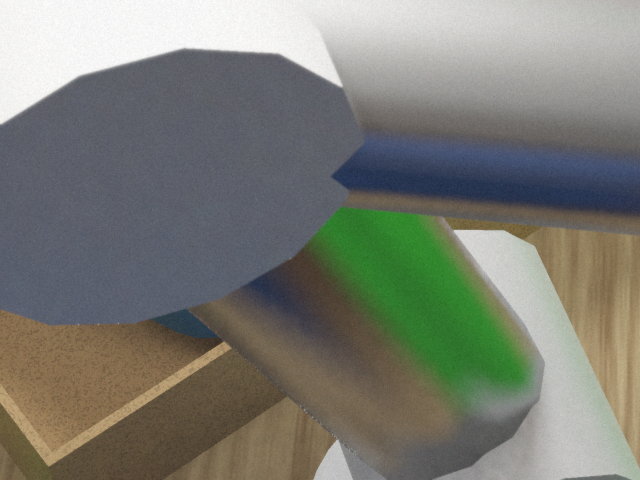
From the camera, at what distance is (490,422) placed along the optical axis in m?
0.65

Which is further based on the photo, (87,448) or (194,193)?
(87,448)

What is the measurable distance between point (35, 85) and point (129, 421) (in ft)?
1.35

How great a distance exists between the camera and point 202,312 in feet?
1.78

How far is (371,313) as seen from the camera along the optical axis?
55.5 cm

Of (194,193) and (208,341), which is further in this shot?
(208,341)

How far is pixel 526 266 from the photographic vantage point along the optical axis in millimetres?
723

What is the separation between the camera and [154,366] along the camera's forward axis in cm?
88.5

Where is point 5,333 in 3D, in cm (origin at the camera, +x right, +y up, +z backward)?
(-15.8, -4.7, -89.7)

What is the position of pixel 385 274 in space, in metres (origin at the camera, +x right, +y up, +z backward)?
(0.020, -0.011, -0.549)

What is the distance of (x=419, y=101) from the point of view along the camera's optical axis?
0.44 meters

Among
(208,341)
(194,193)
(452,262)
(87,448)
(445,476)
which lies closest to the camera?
(194,193)

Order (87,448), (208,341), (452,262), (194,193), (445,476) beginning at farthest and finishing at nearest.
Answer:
(208,341) → (87,448) → (445,476) → (452,262) → (194,193)

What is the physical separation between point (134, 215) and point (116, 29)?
0.06 meters

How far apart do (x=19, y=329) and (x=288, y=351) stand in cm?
36.9

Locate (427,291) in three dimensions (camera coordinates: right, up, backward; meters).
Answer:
(0.035, -0.017, -0.575)

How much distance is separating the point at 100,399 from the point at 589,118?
0.47m

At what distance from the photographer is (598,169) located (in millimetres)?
456

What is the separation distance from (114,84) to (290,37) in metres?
0.05

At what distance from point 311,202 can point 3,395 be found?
370 mm

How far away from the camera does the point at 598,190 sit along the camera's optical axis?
0.46 m

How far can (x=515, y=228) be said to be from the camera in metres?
0.91
